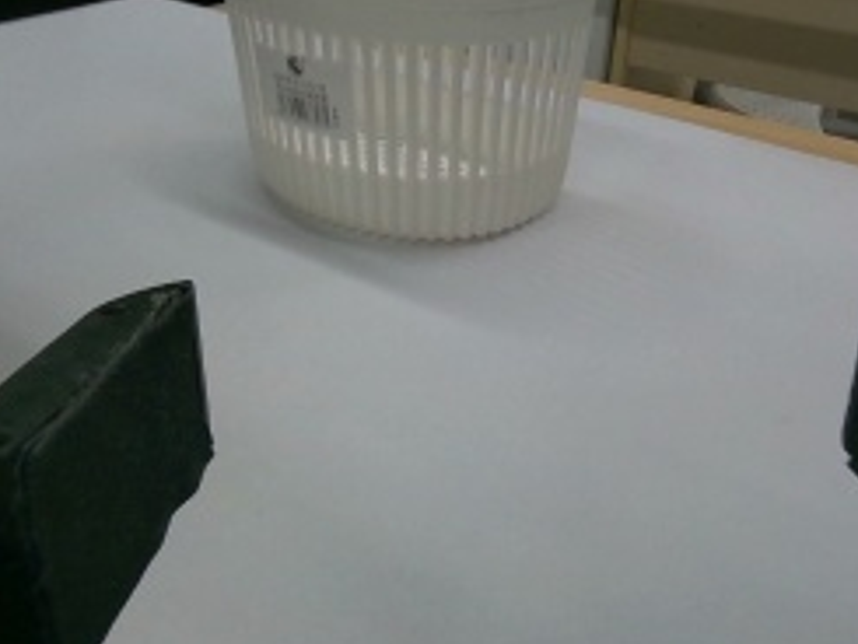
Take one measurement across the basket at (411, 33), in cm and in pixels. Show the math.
Real size ≈ 14.1 cm
Edge pixels: (239, 79), (588, 18)
Size in the image = √((588 - 239)² + (79 - 18)²) = 354 px
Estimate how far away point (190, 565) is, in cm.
17.9
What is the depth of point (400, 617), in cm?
17.0
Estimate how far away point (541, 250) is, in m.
0.311
